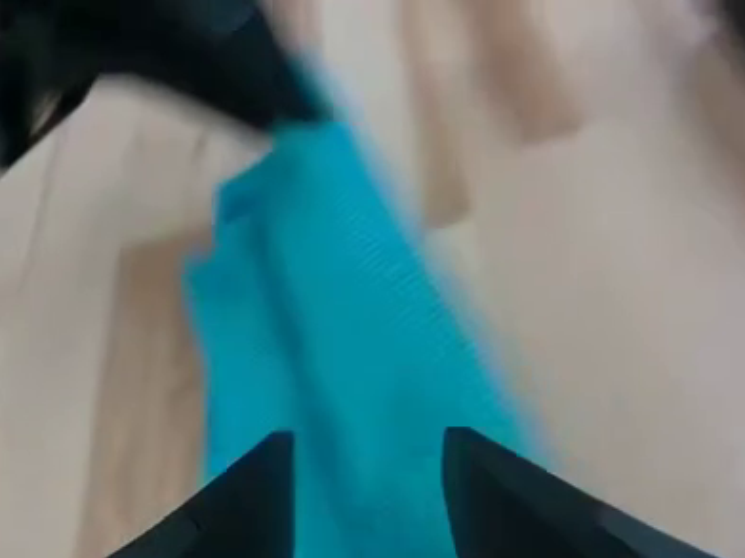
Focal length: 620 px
How far does the hand have to reach forward to get level with the teal towel @ (343, 362)?
Approximately 2.3 inches.
